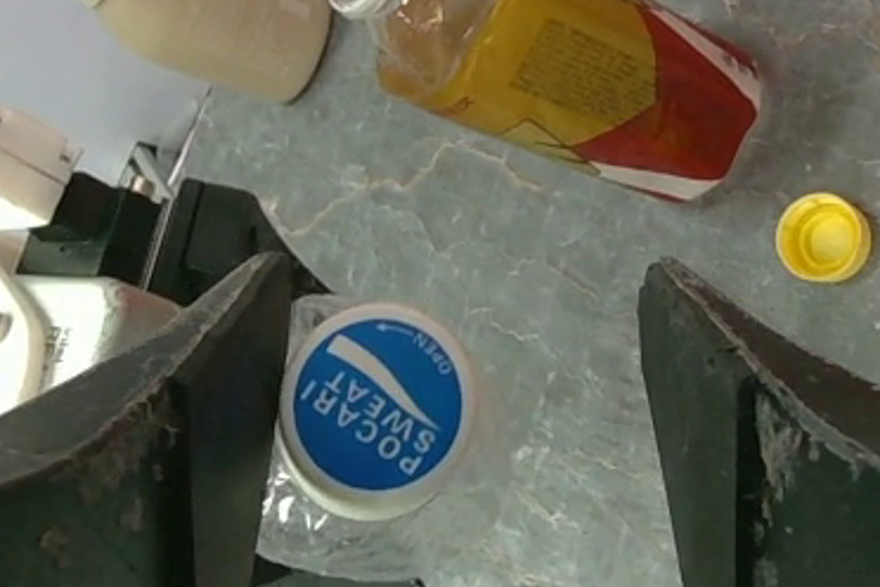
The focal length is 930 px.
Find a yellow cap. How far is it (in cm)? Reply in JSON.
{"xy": [824, 235], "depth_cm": 32.2}
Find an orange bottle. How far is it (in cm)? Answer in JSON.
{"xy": [552, 48], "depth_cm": 28.8}
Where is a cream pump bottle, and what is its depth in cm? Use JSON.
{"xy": [185, 5], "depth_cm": 53.2}
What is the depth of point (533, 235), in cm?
43.1
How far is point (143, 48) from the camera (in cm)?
54.6
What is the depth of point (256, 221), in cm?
22.2
